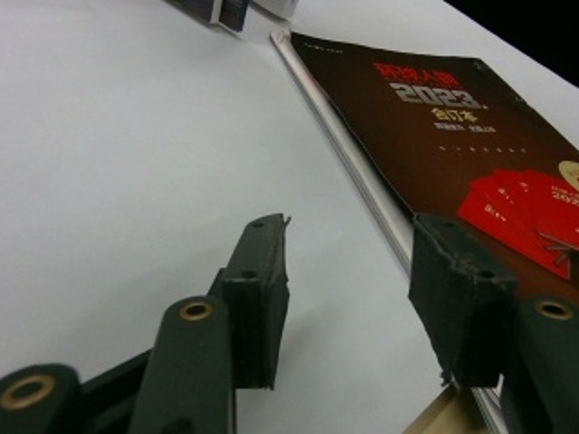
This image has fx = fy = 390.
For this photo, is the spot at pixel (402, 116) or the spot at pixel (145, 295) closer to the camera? the spot at pixel (145, 295)
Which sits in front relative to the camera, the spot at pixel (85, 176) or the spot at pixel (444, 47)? the spot at pixel (85, 176)
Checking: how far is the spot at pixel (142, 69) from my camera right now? approximately 21.8 centimetres
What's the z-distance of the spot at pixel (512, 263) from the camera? approximately 17.8 centimetres
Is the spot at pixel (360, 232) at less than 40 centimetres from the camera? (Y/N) Y
